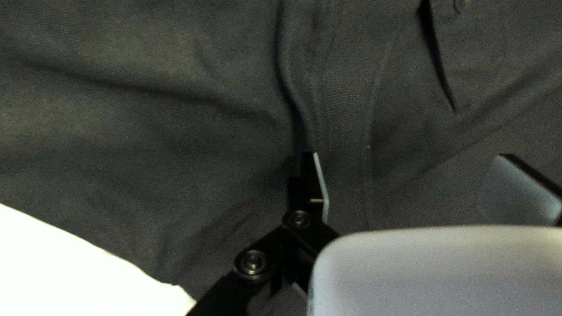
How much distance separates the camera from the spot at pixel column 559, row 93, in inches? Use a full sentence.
The spot at pixel column 559, row 93 is at a depth of 7.0 inches.
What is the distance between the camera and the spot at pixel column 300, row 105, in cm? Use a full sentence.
Seen from the camera, the spot at pixel column 300, row 105 lies at a depth of 13.8 centimeters.
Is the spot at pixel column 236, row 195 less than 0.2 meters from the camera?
Yes.
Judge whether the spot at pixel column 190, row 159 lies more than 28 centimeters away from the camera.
No.
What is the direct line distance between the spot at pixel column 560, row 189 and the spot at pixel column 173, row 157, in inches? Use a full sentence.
The spot at pixel column 173, row 157 lies at a distance from the spot at pixel column 560, row 189 of about 6.2 inches.
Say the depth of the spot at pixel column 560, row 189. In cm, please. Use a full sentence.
The camera is separated from the spot at pixel column 560, row 189 by 11.5 centimeters.
